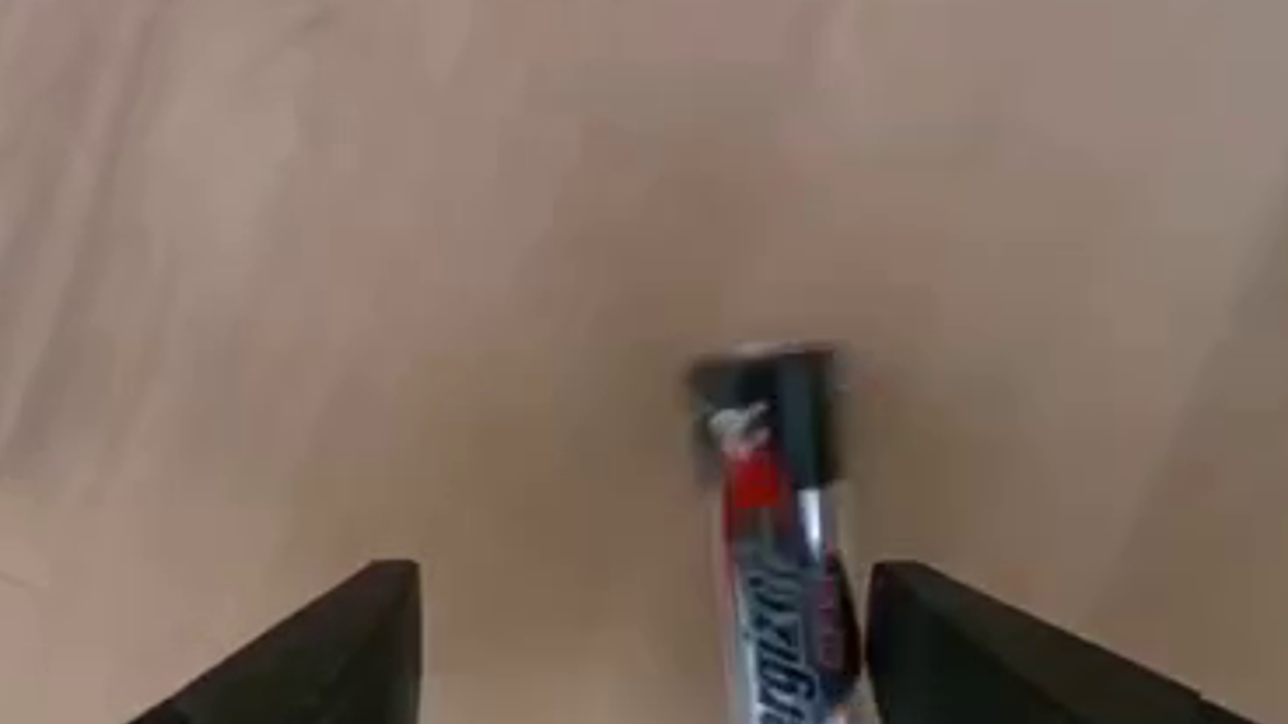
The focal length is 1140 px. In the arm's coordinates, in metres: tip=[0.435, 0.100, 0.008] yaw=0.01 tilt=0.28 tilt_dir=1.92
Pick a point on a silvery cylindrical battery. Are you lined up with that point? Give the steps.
Silvery cylindrical battery: pixel (768, 431)
Going straight down, the gripper lands at: (667, 596)
Error right in the image ≈ 0.010 m
Error up in the image ≈ 0.018 m
Image right, in the arm's axes = (cos(yaw), sin(yaw)) = (cos(0.01), sin(0.01)) = (1.000, 0.010)
Image up, in the arm's axes = (-sin(yaw), cos(yaw)) = (-0.010, 1.000)
Move = error right · image right + error up · image up = 0.010 · (1.000, 0.010) + 0.018 · (-0.010, 1.000) = (0.010, 0.018) m
Target = tip + move = (0.435, 0.100) + (0.010, 0.018) = (0.445, 0.118) m
Length of the move = √(0.010² + 0.018²) = 0.021 m
Lined up (within 0.02 m)? 0.021 ≥ 0.02, so no
